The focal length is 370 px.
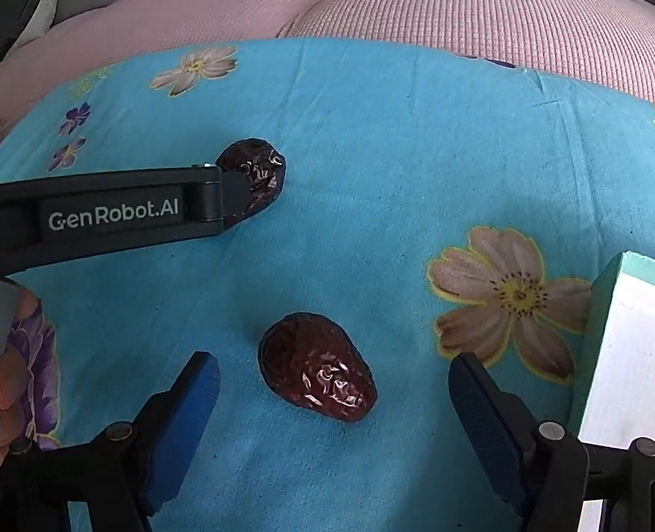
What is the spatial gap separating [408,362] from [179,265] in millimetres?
120

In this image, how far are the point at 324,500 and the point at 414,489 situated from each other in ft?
0.107

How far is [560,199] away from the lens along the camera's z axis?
0.165 meters

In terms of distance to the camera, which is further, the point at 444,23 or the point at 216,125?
the point at 444,23

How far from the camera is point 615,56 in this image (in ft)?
0.800

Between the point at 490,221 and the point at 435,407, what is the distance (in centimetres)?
9.3

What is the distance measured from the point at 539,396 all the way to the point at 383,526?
77mm

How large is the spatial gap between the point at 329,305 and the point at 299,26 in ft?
1.214

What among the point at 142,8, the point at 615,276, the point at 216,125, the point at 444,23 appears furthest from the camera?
the point at 142,8

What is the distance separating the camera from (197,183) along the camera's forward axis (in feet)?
0.336

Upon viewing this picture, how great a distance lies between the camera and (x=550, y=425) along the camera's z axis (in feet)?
0.231

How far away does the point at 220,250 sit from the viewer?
179 millimetres

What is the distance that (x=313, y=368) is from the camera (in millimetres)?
116

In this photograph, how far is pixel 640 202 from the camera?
15.4 centimetres

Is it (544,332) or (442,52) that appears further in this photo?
(442,52)

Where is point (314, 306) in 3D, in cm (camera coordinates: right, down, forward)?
(-0.6, 1.7, 15.6)

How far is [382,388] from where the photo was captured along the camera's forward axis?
134 mm

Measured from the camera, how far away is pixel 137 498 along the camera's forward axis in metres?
0.053

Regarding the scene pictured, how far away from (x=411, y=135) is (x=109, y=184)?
0.167 metres

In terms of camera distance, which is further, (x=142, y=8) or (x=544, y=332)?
(x=142, y=8)

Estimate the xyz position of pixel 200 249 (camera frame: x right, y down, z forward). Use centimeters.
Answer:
(-6.6, -0.8, 18.1)

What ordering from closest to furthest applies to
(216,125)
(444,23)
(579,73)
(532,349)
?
1. (532,349)
2. (216,125)
3. (579,73)
4. (444,23)

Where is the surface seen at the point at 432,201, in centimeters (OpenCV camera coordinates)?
(5.3, -3.2, 17.7)
